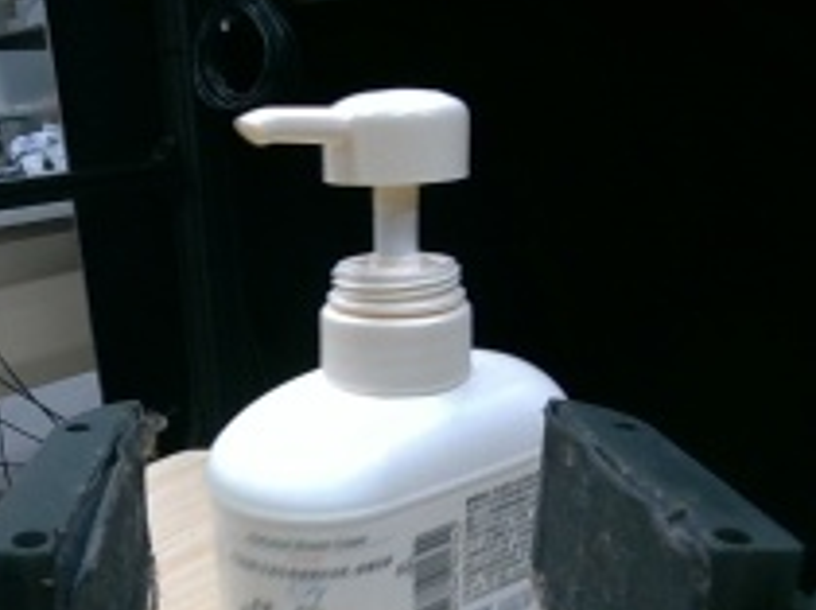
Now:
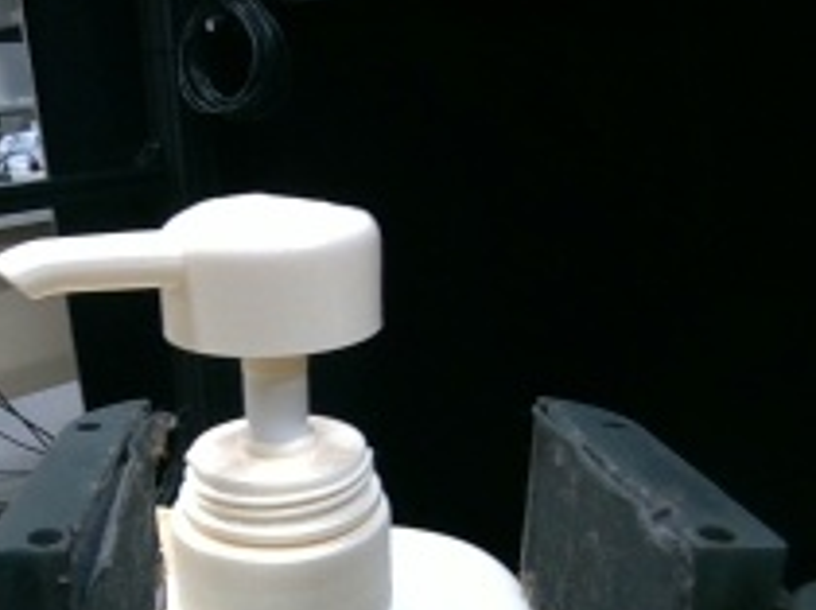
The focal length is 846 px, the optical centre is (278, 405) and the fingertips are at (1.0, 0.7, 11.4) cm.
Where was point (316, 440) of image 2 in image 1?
[421, 257]
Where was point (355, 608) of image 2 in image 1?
[450, 363]
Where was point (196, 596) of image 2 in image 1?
[334, 358]
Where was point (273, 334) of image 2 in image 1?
[402, 170]
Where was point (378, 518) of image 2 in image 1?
[464, 311]
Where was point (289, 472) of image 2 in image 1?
[402, 270]
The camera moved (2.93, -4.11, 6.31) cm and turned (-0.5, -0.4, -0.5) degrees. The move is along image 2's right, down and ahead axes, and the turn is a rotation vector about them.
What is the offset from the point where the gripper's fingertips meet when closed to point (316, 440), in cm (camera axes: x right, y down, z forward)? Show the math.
Match in image 1: (421, 257)
Lens distortion: small
Without the rotation = (421, 257) rotated by (0.5, 0.4, 0.5) degrees = (429, 250)
Parallax in y = 250 - 440 = -190 px
Pixels from centre = 250 - 405 = -155 px
Depth = (focal length * move down - pixels from centre * move ahead) / parallax = (846 * (-4.11) - (-155) * 6.31) / (-190) = (-3477.06 - (-978.05)) / (-190) = -2499.01 / (-190) = 13.2 cm
Right of the camera = (x - centre x) * depth / focal length = (316 - 278) * 13.2 / 846 = 0.6 cm
Down from the camera = (y - centre y) * depth / focal length = (440 - 405) * 13.2 / 846 = 0.5 cm
Offset = (right, down, depth) - fingertips = (0.6, 0.5, 13.2) - (1.0, 0.7, 11.4) = (-0.4, -0.2, 1.8) cm
Would the fingertips close on that exact spot? no
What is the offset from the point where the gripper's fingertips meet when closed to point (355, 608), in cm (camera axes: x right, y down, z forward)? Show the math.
Match in image 1: (450, 363)
Lens distortion: small
Without the rotation = (450, 363) rotated by (0.5, 0.4, 0.5) degrees = (457, 357)
Parallax in y = 357 - 608 = -251 px
Pixels from centre = 357 - 405 = -48 px
Depth = (focal length * move down - pixels from centre * move ahead) / parallax = (846 * (-4.11) - (-48) * 6.31) / (-251) = (-3477.06 - (-302.88)) / (-251) = -3174.18 / (-251) = 12.6 cm
Right of the camera = (x - centre x) * depth / focal length = (355 - 278) * 12.6 / 846 = 1.1 cm
Down from the camera = (y - centre y) * depth / focal length = (608 - 405) * 12.6 / 846 = 3.0 cm
Offset = (right, down, depth) - fingertips = (1.1, 3.0, 12.6) - (1.0, 0.7, 11.4) = (0.1, 2.3, 1.2) cm
Would the fingertips close on that exact spot? no
